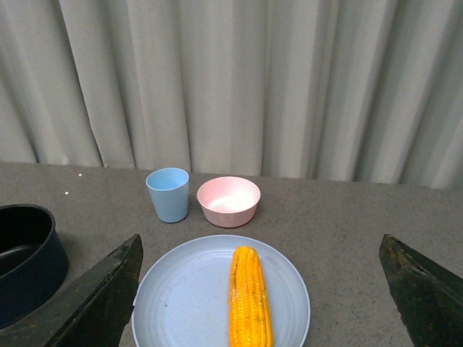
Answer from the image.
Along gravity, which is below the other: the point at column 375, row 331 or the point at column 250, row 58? point at column 375, row 331
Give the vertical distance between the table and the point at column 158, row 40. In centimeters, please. 30.2
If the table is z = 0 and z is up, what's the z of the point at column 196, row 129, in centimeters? 11.2
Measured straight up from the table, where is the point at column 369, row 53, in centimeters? 28.0
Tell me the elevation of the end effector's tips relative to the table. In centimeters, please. 28.1
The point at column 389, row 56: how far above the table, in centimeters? 26.9
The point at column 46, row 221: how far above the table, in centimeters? 6.5
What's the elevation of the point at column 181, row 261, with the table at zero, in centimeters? 1.7
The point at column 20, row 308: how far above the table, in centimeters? 1.9
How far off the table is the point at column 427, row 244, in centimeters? 0.0
